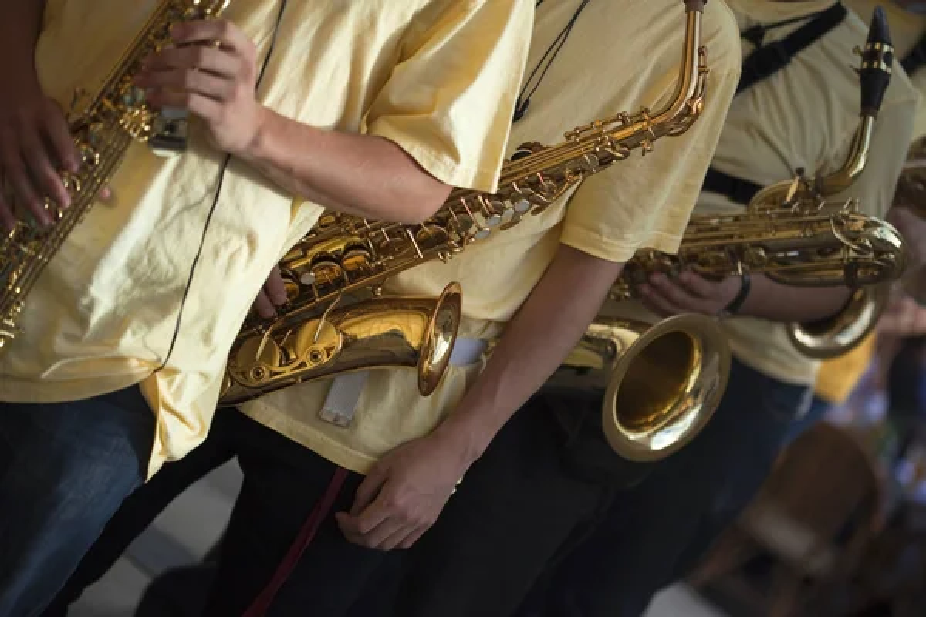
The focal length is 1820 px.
distance from the shirt sleeve at (653, 181) to the saxophone bell at (349, 344) - 1.2ft
